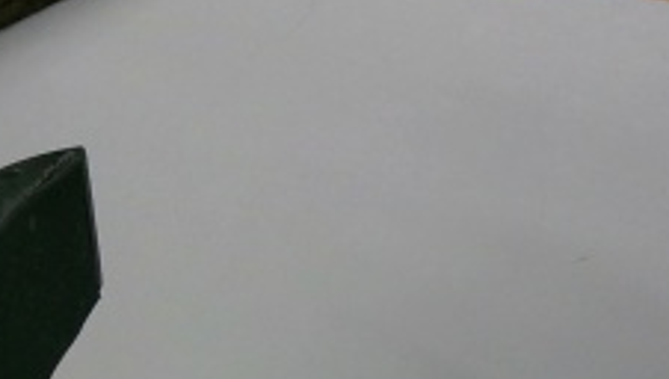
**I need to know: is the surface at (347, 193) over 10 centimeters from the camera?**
Yes.

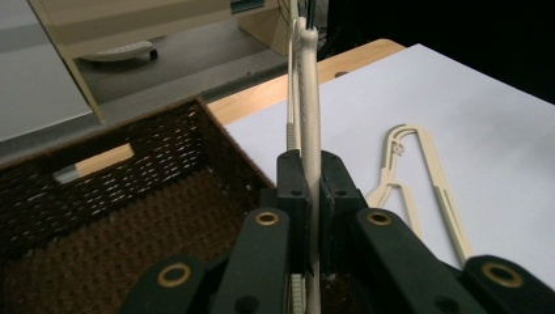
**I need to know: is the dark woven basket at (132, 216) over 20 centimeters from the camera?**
Yes.

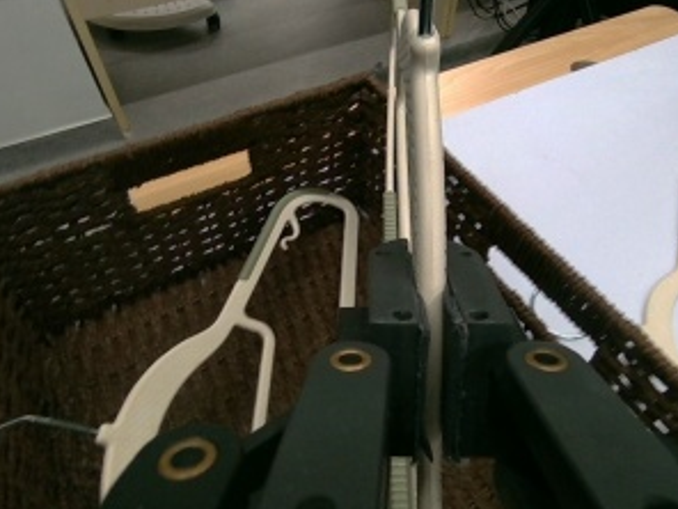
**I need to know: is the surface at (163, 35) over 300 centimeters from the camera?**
No.

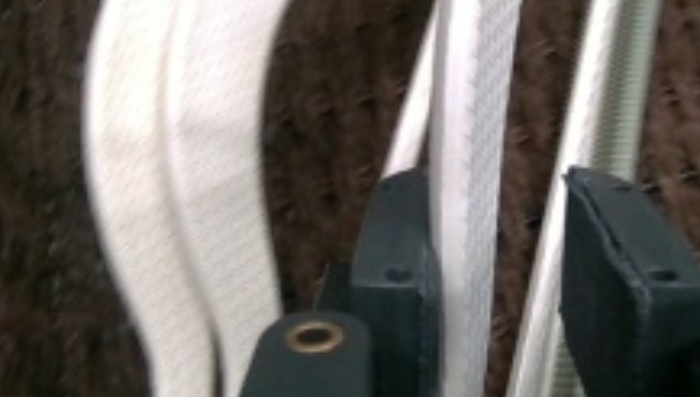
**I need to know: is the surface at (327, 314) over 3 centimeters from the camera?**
Yes.

